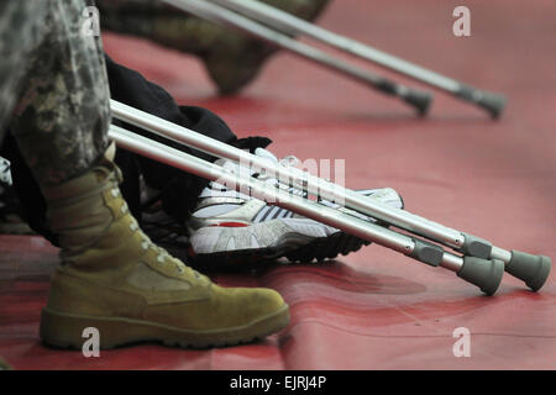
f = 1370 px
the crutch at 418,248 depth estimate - 1.83 metres.
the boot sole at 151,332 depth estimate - 1.63 metres.
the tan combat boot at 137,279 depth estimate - 1.62 metres.
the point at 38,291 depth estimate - 1.84 metres.
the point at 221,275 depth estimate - 1.91 metres.
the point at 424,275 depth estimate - 1.98 metres.
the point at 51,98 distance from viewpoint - 1.51 metres.
